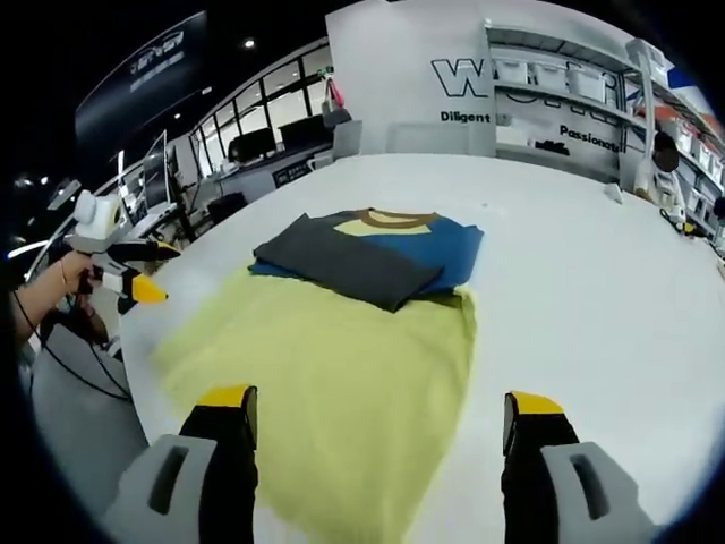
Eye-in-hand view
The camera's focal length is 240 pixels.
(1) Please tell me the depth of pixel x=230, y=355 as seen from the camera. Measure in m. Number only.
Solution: 0.21
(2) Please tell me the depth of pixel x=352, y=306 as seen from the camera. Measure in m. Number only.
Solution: 0.24
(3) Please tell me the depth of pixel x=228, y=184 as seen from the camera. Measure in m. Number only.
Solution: 2.19
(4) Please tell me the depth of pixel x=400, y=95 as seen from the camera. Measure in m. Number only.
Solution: 2.00
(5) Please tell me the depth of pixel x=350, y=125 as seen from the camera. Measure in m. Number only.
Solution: 1.94
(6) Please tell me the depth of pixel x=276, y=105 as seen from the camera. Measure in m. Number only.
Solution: 3.05
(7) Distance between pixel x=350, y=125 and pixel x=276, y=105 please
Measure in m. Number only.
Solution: 2.39
